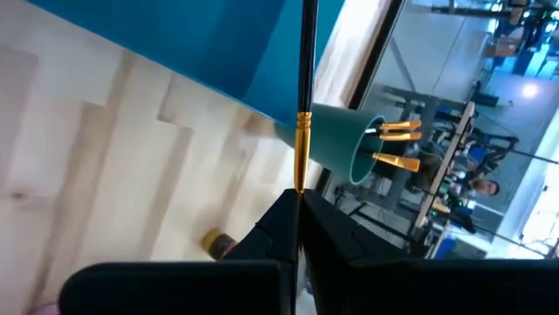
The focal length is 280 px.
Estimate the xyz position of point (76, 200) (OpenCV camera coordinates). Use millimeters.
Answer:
(-157, 36, 220)

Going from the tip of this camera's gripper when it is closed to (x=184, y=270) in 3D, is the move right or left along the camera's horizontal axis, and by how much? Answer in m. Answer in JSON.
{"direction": "left", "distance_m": 0.022}

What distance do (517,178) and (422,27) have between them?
210.6 cm

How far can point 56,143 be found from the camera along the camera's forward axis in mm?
196

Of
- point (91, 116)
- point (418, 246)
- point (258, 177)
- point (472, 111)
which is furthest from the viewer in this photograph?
point (418, 246)

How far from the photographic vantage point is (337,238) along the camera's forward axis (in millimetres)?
67

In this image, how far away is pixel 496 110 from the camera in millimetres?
4027

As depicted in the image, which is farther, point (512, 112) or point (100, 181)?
point (512, 112)

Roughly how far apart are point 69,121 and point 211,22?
14.1 cm

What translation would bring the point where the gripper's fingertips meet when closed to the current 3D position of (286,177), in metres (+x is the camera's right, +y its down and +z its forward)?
(0.003, 0.016, 0.343)

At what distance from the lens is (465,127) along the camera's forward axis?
2517 mm

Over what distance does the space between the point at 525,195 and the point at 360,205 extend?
198.0 centimetres

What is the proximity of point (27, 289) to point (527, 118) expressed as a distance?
16.706 feet

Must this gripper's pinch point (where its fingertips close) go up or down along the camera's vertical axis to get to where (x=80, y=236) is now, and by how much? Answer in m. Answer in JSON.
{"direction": "down", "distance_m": 0.049}

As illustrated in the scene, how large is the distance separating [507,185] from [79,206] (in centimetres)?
430.3

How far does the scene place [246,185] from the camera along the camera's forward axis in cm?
38.2

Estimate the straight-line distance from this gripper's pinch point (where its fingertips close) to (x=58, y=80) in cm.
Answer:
18.4

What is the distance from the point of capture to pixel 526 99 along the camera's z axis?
12.591ft

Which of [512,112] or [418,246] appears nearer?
[418,246]

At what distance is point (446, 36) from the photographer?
3.998m

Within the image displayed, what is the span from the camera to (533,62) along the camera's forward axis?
379.3 cm

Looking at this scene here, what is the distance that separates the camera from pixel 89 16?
18.4 centimetres

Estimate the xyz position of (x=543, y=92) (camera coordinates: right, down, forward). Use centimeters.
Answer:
(353.7, -83.1, 373.9)

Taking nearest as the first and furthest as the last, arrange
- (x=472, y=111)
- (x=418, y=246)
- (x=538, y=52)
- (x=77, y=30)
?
(x=77, y=30) < (x=472, y=111) < (x=418, y=246) < (x=538, y=52)

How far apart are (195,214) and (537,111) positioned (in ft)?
16.364

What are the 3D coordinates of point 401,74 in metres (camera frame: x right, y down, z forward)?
(1.407, -0.912, 3.221)
